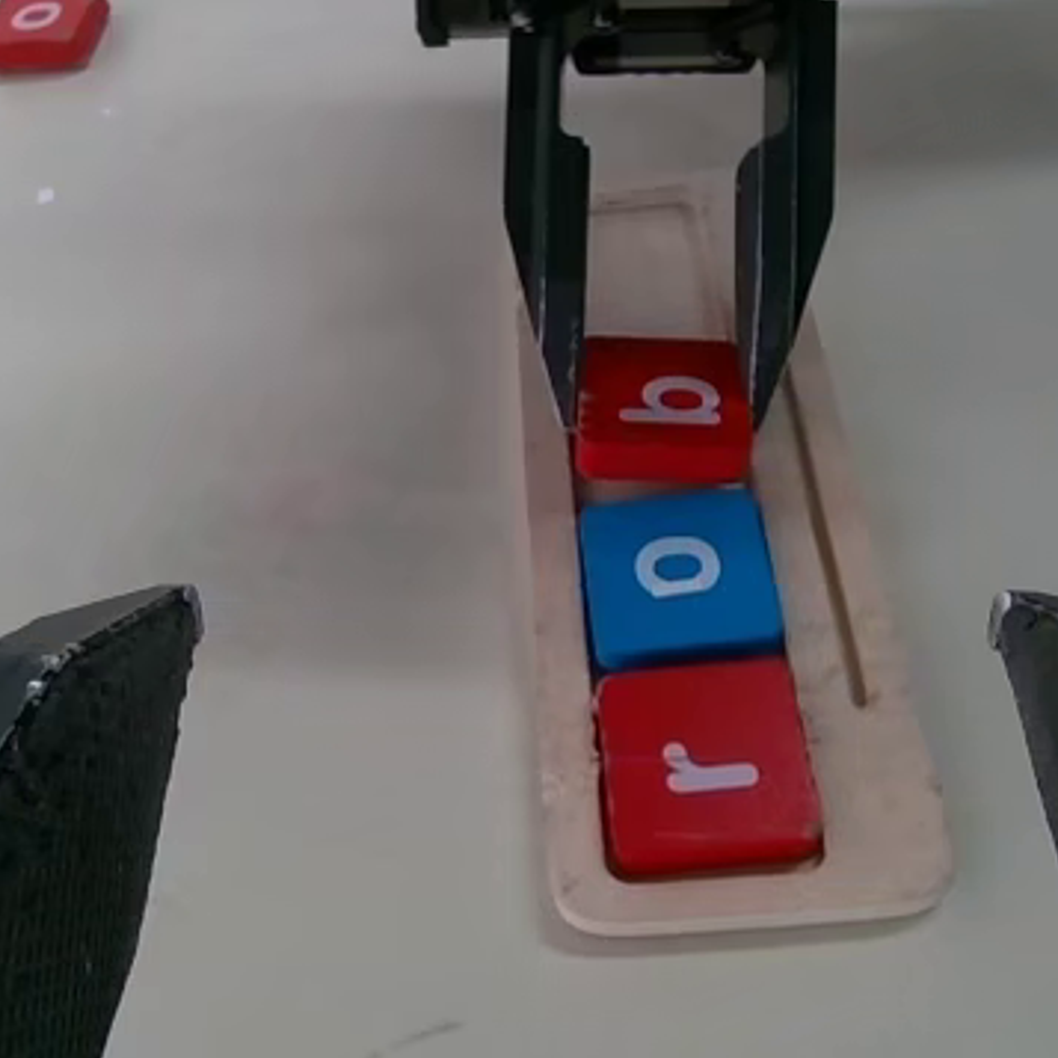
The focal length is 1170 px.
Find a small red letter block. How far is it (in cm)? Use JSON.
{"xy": [48, 25], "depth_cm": 30.5}
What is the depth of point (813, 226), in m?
0.20
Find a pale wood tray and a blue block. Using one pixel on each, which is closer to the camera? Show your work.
Pale wood tray: at (659, 241), depth: about 24.5 cm
Blue block: at (680, 579), depth: about 19.1 cm
Comparison: 19.1 < 24.5
Answer: blue block
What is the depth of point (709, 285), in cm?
23.6
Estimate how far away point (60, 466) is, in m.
0.23
